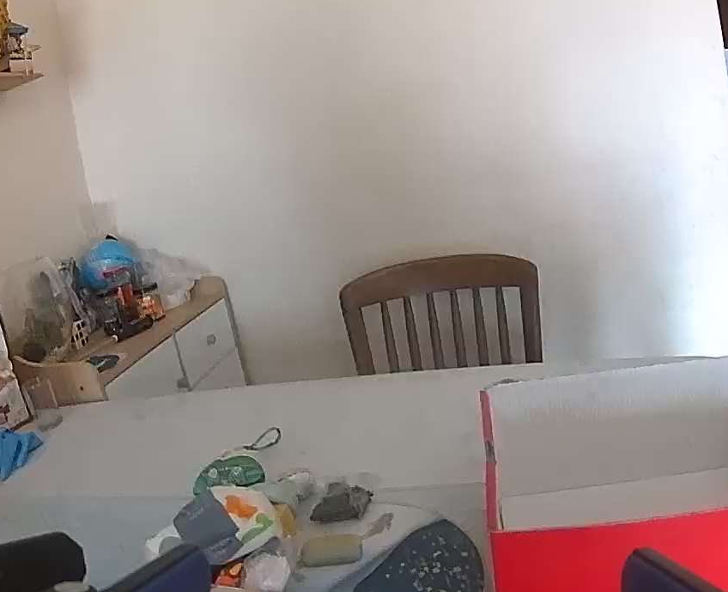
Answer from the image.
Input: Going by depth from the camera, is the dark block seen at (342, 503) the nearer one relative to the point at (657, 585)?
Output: no
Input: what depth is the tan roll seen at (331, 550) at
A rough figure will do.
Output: 499 millimetres
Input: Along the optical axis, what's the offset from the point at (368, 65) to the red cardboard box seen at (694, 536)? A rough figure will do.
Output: -1133 millimetres
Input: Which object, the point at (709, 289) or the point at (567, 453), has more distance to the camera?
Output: the point at (709, 289)
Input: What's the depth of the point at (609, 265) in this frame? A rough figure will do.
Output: 1441 millimetres
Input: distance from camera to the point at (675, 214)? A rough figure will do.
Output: 1377 millimetres
